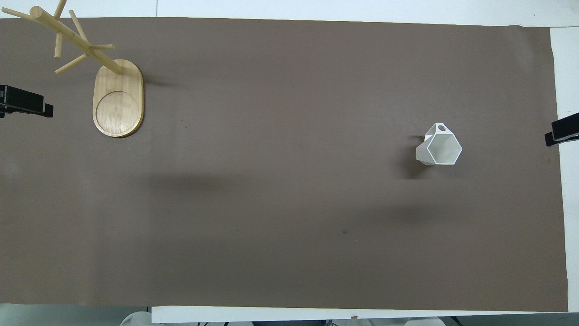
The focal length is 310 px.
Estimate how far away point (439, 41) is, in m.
0.882
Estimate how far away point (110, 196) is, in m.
0.840
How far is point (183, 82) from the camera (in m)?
0.875
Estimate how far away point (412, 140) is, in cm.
85.4
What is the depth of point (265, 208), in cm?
84.1
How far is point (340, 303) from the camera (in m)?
0.818
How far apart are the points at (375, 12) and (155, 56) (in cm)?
64.2
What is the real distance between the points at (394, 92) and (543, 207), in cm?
51.3
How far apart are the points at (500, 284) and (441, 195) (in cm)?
27.5
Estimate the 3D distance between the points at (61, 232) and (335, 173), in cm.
76.3
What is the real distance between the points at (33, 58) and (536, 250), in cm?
150.5
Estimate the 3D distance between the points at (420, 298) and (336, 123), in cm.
51.9
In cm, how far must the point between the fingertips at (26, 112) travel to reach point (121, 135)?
30.9
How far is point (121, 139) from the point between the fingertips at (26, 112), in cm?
31.4
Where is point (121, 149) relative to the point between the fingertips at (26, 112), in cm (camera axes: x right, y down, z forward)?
-0.7, 5.0, 31.1
